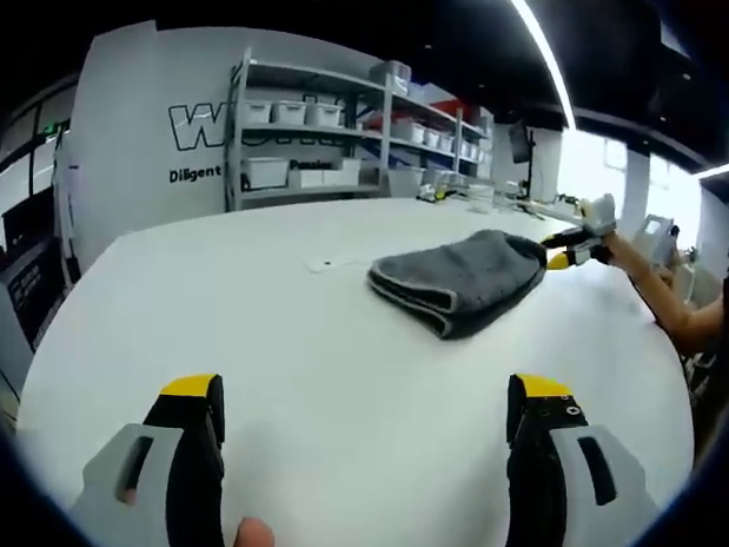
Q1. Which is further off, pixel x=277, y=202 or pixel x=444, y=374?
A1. Pixel x=277, y=202.

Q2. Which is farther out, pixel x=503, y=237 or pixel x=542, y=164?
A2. Pixel x=542, y=164.

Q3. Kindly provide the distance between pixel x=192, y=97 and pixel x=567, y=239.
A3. 2805 mm.

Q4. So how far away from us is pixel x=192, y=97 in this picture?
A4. 1476 mm.

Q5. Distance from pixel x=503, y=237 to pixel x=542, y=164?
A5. 5864 mm.

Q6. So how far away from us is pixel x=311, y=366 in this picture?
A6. 189 mm.

